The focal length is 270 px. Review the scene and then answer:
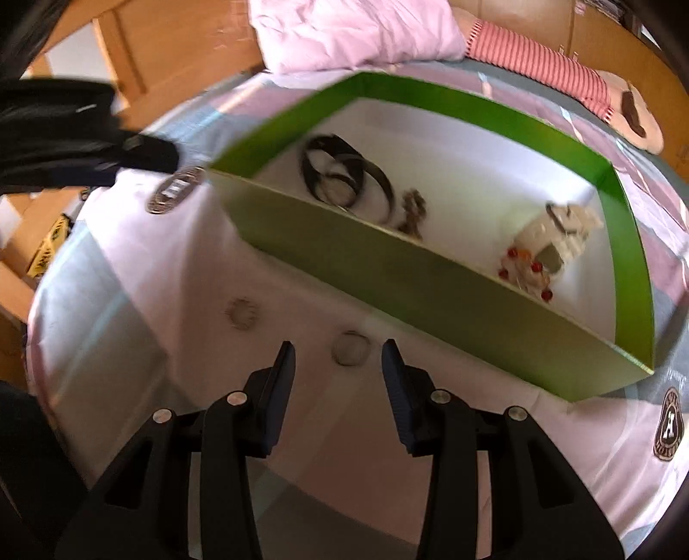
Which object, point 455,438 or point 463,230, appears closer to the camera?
point 455,438

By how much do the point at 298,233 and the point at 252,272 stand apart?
0.062 meters

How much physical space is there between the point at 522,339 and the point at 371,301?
8.9cm

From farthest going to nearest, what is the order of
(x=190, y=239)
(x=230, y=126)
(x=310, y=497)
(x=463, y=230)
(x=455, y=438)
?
(x=230, y=126) → (x=190, y=239) → (x=463, y=230) → (x=310, y=497) → (x=455, y=438)

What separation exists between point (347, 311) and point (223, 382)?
0.090 metres

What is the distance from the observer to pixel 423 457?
0.114m

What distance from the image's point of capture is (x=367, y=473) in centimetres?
11.3

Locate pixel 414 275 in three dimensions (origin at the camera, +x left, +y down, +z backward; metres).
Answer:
(-0.032, -0.002, -0.112)

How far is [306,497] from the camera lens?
0.107m

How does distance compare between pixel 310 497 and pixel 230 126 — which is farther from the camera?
pixel 230 126

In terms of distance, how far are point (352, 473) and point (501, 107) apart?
0.305 metres

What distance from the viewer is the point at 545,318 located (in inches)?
3.17

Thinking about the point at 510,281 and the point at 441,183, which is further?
the point at 441,183

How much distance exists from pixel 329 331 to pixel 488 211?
16.5 centimetres

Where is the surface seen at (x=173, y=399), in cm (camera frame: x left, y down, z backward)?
(11.1, 7.9, -13.9)

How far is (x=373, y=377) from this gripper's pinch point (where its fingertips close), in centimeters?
2.7

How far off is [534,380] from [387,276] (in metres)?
0.112

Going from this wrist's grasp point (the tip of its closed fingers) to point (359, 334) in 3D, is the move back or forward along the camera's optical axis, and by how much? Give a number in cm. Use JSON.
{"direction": "forward", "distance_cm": 2.4}

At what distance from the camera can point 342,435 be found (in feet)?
0.411

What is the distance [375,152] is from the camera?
246 mm

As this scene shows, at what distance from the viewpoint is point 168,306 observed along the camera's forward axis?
17.6 cm

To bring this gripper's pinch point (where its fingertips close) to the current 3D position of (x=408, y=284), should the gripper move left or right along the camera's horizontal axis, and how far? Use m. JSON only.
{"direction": "right", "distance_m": 0.030}

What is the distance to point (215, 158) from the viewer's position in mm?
145

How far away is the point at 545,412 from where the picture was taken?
11.2 centimetres

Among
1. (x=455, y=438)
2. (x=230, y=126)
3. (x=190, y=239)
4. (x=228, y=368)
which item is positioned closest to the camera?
(x=455, y=438)

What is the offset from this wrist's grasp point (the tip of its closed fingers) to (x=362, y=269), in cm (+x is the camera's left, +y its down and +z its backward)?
(-1.0, -4.2, -0.3)

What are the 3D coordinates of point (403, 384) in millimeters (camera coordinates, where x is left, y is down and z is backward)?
(-22, 35, -84)
